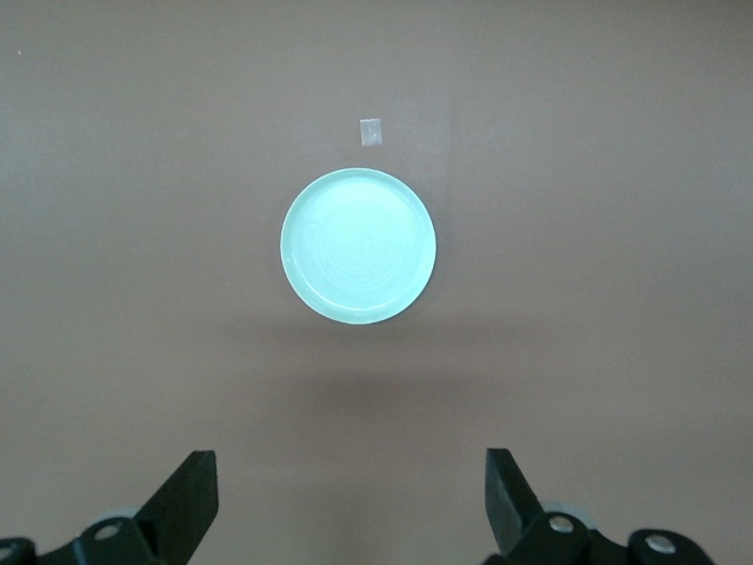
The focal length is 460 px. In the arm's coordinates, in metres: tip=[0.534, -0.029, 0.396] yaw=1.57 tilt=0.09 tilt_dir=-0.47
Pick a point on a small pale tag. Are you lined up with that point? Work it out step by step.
Small pale tag: at (371, 131)
Where the gripper would land: (385, 282)
Gap right in the picture ≈ -0.013 m
Gap up in the picture ≈ 0.179 m
Picture right, in the arm's axes = (cos(yaw), sin(yaw)) = (cos(1.57), sin(1.57)) = (0.001, 1.000)
Picture up, in the arm's axes = (-sin(yaw), cos(yaw)) = (-1.000, 0.001)
Move = gap right · picture right + gap up · picture up = -0.013 · (0.001, 1.000) + 0.179 · (-1.000, 0.001) = (-0.179, -0.013) m
Goal = tip + move = (0.534, -0.029) + (-0.179, -0.013) = (0.355, -0.042) m
Distance to move = √((-0.179)² + (-0.013)²) = 0.179 m
Lined up (within 0.02 m)? 0.179 ≥ 0.02, so no
